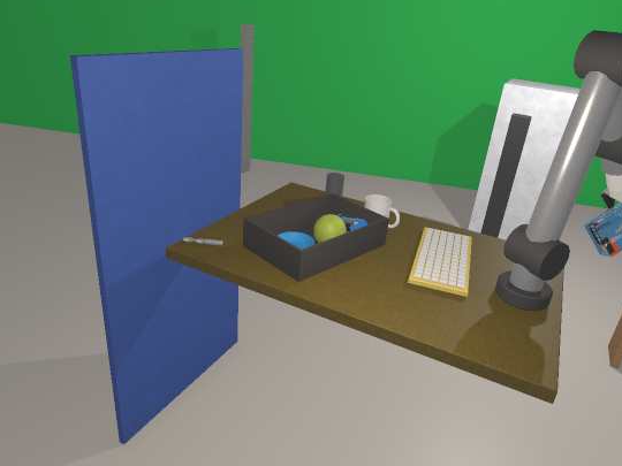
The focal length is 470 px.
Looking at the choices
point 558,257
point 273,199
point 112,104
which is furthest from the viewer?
point 273,199

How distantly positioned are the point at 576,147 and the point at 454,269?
36.8cm

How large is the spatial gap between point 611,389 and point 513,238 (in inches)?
54.02

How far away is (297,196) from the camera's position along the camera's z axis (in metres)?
1.46

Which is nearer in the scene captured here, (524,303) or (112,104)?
(524,303)

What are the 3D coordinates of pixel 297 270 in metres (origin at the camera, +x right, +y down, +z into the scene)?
(-0.028, 0.081, 1.004)

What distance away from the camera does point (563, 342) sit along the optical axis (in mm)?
2155

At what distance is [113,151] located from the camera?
3.794ft

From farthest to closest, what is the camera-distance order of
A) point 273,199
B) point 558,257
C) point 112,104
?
point 273,199 > point 112,104 > point 558,257

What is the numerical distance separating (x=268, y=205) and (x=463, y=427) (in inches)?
41.84

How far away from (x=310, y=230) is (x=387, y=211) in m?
0.21

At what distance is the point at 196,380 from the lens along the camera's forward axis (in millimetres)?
1780

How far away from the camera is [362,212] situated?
122.5 centimetres

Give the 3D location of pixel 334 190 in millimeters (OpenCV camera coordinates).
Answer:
(72, -130, 1424)

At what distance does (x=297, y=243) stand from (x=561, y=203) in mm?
589

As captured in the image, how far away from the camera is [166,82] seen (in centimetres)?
124.3

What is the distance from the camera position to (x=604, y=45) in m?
0.80

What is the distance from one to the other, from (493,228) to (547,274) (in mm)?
1727

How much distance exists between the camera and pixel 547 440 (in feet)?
5.38

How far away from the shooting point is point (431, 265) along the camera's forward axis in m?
1.09

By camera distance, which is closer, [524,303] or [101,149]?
[524,303]

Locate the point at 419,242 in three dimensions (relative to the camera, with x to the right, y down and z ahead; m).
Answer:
(0.282, 0.024, 1.208)

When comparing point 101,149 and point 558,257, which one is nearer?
point 558,257
